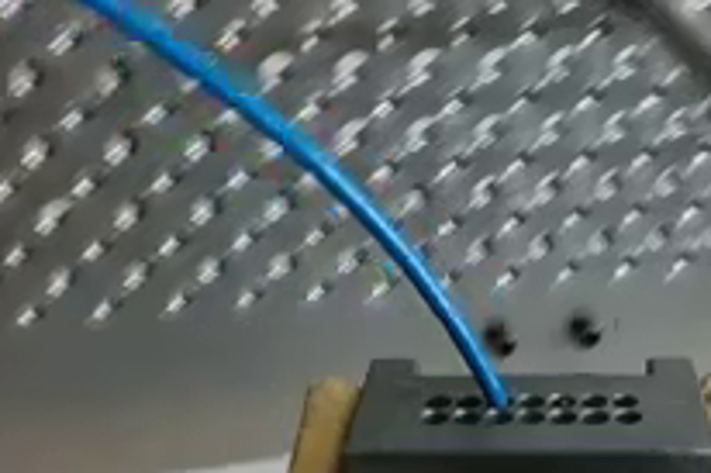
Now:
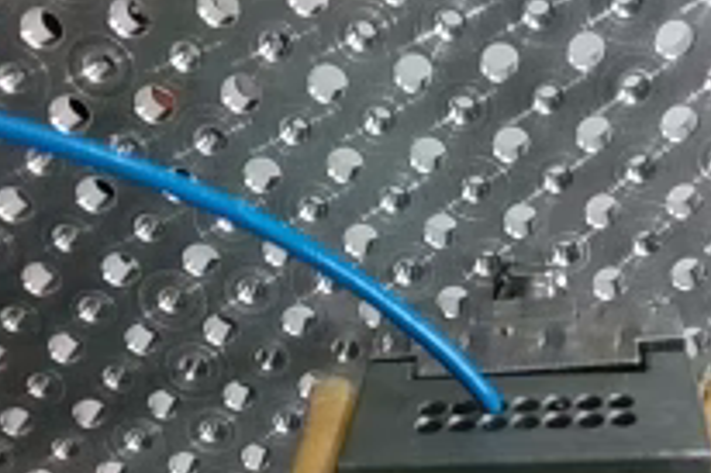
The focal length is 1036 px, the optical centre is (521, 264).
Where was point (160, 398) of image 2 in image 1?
[265, 68]
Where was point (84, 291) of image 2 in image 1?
out of view
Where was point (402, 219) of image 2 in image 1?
out of view
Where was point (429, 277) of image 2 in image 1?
out of view
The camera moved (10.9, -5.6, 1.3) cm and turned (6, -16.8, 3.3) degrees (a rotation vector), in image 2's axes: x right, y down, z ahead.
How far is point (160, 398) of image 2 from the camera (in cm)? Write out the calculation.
Same point in image 1: (265, 68)
Lens distortion: small
With the camera's turn undone = (265, 68) rotated by (-6, 16.8, -3.3) degrees = (568, 189)
Shift in x = 568 - 160 = 408 px
Pixels from centre = 568 - 521 = 47 px
Depth = (focal length * move right - pixels from centre * move ahead) / shift = (1036 * 10.9 - 47 * 1.3) / 408 = (11292.4 - 61.1) / 408 = 11231.3 / 408 = 27.5 cm
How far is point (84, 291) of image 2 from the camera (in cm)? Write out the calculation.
Same point in image 1: out of view, so can't triangulate
Depth ~ 26.0 cm
